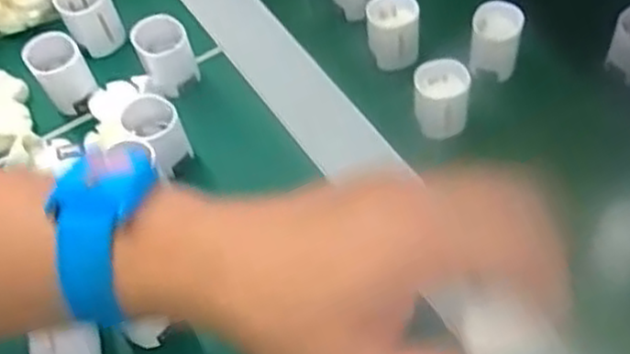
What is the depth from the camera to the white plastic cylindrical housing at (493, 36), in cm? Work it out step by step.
Opposite edges: (503, 0), (486, 73)
Physical span across the line of sight: about 4.4 cm
Apparent span = sqrt((503 - 486)^2 + (73 - 0)^2) = 75 px
Focal length: about 730 px
Distance from the camera = focal length * physical span / apparent span = 730 * 4.4 / 75 = 42.8 cm
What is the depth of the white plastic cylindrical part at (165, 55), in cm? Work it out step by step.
Opposite edges: (139, 20), (177, 96)
Physical span across the line of sight: about 4.8 cm
Apparent span = sqrt((177 - 139)^2 + (96 - 20)^2) = 85 px
Distance from the camera = focal length * physical span / apparent span = 730 * 4.8 / 85 = 41.2 cm
